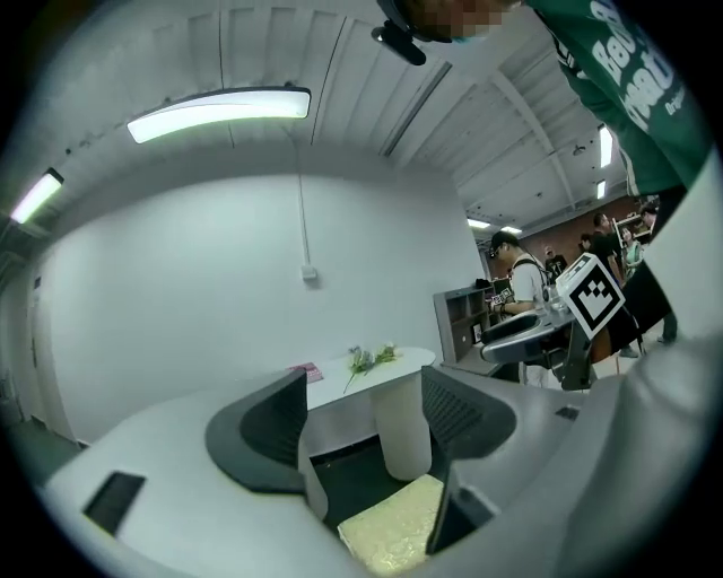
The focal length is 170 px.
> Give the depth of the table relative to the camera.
0.81 metres
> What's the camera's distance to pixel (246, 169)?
1.04 metres
